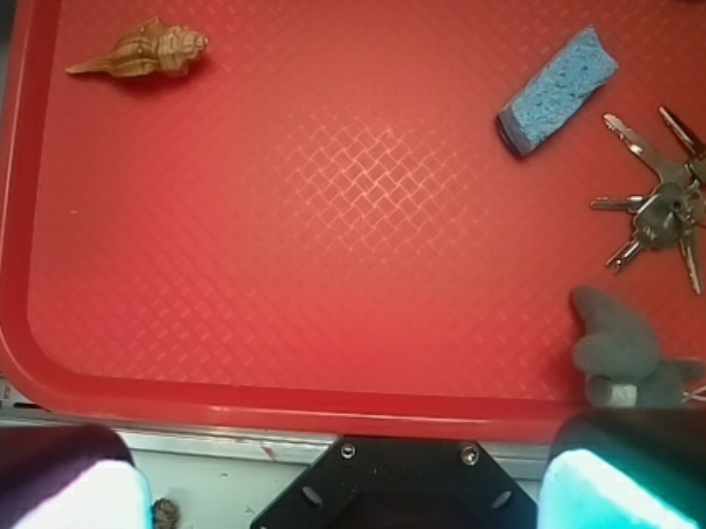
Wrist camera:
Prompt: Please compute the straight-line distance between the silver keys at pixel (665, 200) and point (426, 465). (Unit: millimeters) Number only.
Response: 194

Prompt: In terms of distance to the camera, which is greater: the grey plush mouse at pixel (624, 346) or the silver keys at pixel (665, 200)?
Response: silver keys

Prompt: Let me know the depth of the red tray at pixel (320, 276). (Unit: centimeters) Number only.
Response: 29.9

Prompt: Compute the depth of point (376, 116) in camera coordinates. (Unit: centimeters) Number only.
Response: 30.8

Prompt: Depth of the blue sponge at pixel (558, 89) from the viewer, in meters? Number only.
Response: 0.290

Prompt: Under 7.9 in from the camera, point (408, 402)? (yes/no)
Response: No.

